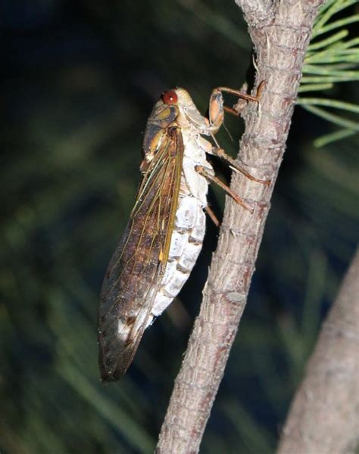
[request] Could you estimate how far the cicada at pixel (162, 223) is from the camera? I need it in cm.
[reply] The cicada at pixel (162, 223) sits about 11 cm away.
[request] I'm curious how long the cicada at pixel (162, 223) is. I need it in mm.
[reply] Probably 34 mm.
